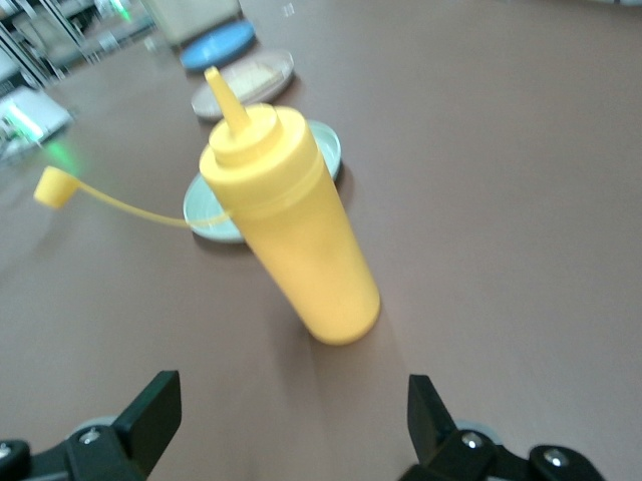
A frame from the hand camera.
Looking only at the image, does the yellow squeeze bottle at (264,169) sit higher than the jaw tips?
yes
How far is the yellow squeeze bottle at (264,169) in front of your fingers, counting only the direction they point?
about 3.0cm
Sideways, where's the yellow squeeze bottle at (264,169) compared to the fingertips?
1.7cm to the left
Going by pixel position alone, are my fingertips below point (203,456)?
no
